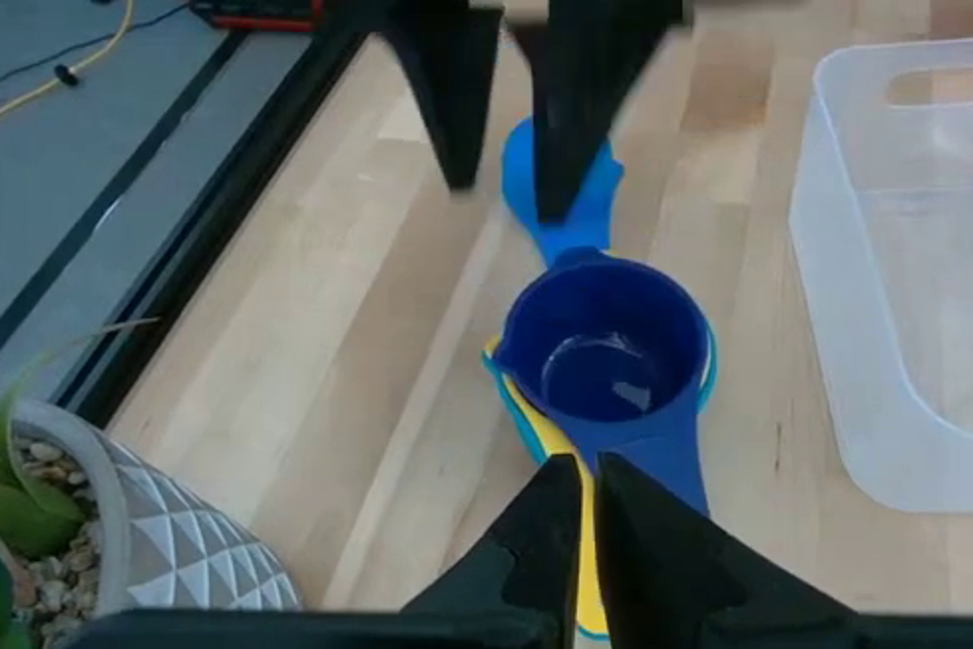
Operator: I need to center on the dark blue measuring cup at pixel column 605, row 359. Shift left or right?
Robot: Right, no doubt.
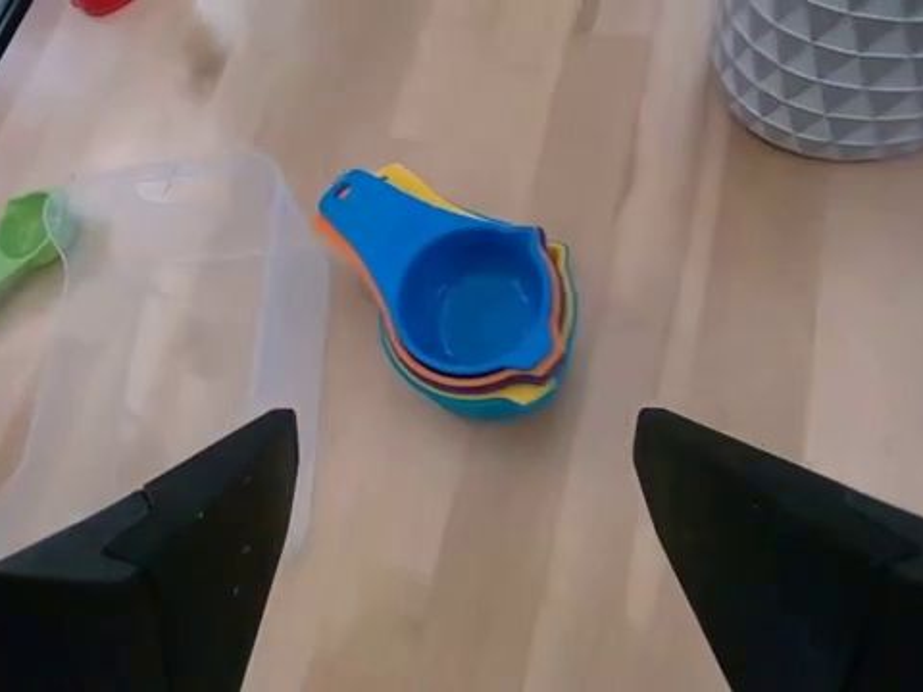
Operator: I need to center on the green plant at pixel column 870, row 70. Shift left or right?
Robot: Right, no doubt.
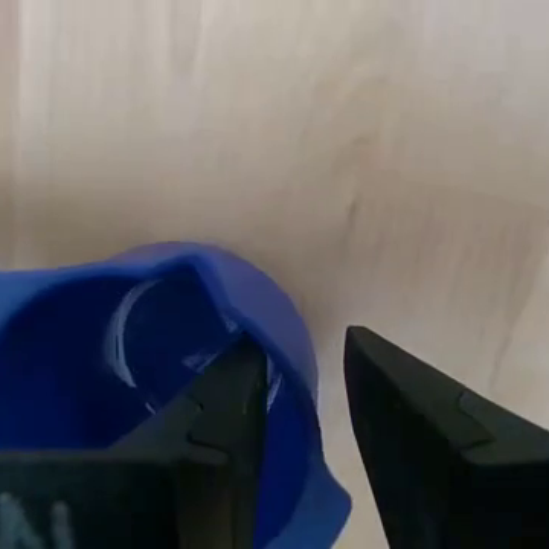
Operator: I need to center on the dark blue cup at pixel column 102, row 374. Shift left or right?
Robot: Left, no doubt.
